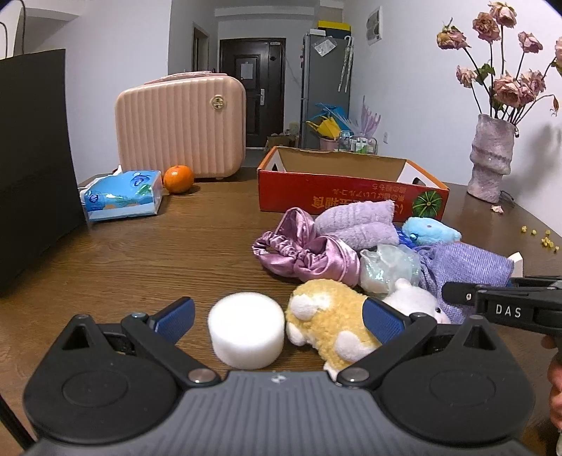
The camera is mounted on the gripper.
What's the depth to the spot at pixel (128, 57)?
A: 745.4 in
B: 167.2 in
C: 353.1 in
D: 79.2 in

D

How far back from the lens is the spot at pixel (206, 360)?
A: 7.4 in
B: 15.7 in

A

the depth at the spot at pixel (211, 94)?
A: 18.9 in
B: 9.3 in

A

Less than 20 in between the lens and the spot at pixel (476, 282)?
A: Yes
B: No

A

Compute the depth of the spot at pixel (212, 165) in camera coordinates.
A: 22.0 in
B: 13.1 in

A

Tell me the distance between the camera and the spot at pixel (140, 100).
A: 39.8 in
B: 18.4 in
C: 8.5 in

B

